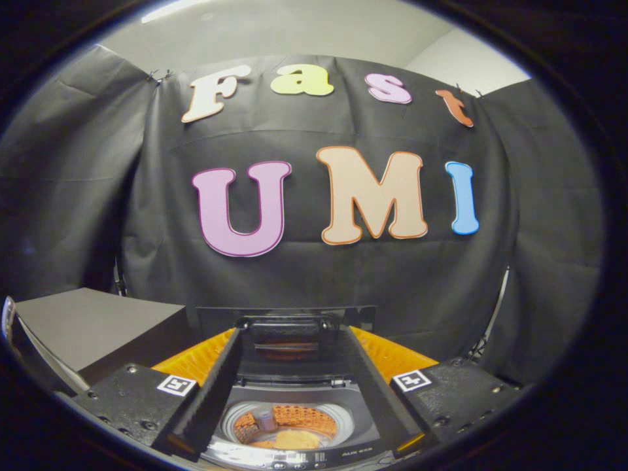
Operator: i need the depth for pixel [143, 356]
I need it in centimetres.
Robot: I'd estimate 18.3 centimetres.
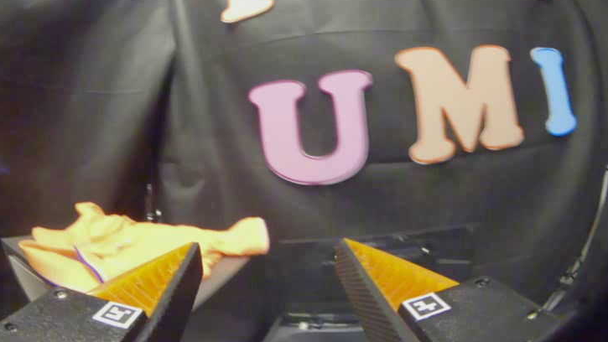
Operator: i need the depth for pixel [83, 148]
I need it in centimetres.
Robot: I'd estimate 50.9 centimetres.
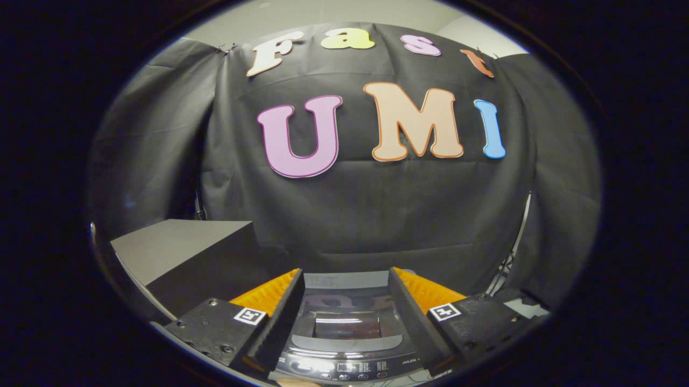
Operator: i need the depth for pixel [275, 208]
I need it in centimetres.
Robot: I'd estimate 59.6 centimetres.
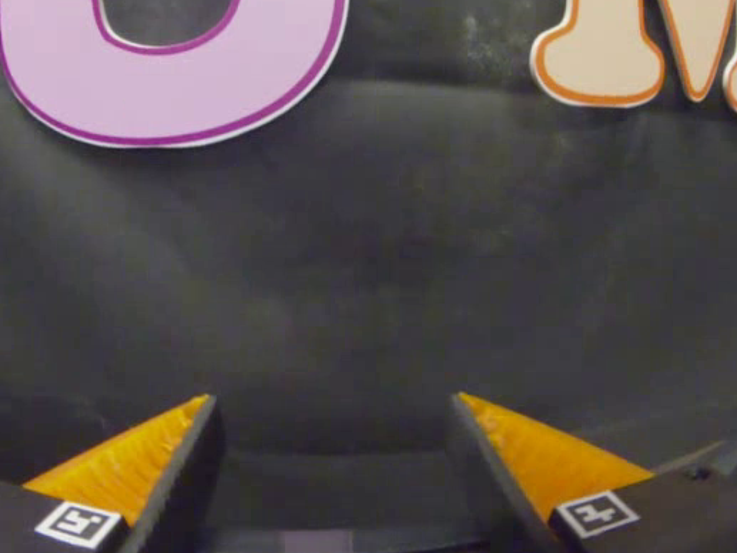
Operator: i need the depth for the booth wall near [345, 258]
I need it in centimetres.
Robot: I'd estimate 31.0 centimetres.
